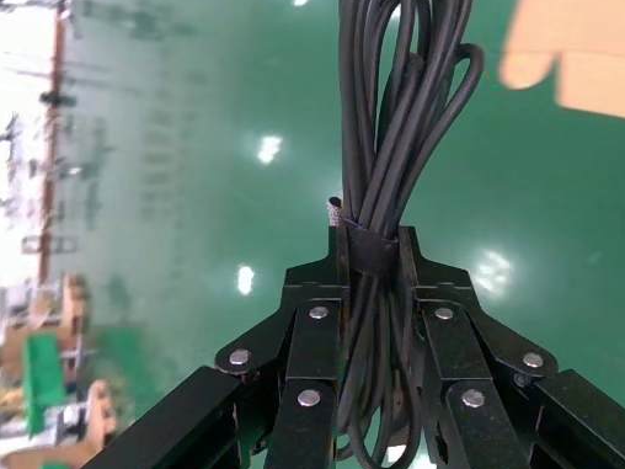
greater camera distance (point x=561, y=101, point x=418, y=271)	Point x=561, y=101.
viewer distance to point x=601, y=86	43.1 cm.
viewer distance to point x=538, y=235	48.8 cm.
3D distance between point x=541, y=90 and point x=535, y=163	6.6 cm.
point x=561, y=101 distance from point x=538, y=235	12.2 cm.
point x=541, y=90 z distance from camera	47.6 cm.
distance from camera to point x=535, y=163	48.7 cm.
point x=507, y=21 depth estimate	49.8 cm.
